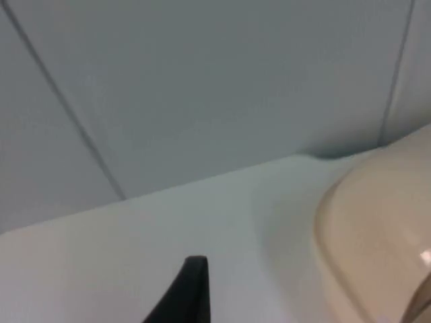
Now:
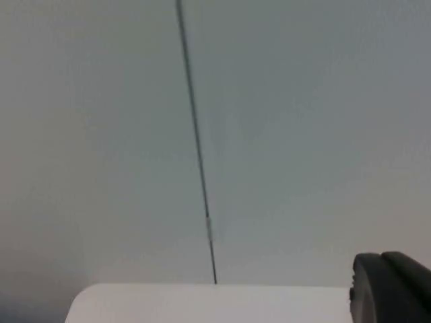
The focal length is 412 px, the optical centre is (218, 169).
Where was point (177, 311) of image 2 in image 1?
[94, 226]
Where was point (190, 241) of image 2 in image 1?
[80, 158]
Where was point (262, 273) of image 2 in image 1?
[168, 168]
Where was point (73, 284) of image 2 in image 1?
out of view
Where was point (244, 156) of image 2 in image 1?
[89, 53]
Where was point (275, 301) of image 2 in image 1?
[188, 191]
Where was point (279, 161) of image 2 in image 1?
[130, 50]
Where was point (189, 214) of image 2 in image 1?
[64, 131]
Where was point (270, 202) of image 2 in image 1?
[142, 97]
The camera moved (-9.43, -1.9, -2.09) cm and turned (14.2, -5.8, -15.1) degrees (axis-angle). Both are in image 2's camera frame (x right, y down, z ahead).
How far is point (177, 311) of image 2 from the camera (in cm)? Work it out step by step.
In image 1: (94, 226)
Lens distortion: small
With the camera's turn undone = (94, 226) rotated by (-14.2, 5.8, 15.1) degrees = (108, 301)
Shift in x = 108 - 177 = -69 px
Pixels from centre = 108 - 218 = -110 px
Depth = (focal length * move right - pixels from centre * move ahead) / shift = (412 * (-9.43) - (-110) * (-2.09)) / (-69) = (-3885.16 - 229.9) / (-69) = -4115.06 / (-69) = 59.6 cm
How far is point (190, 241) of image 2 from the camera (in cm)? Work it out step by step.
In image 1: (80, 158)
Lens distortion: small
With the camera's turn undone = (80, 158) rotated by (-14.2, 5.8, 15.1) degrees = (117, 229)
Shift in x = 117 - 190 = -73 px
Pixels from centre = 117 - 218 = -101 px
Depth = (focal length * move right - pixels from centre * move ahead) / shift = (412 * (-9.43) - (-101) * (-2.09)) / (-73) = (-3885.16 - 211.09) / (-73) = -4096.25 / (-73) = 56.1 cm
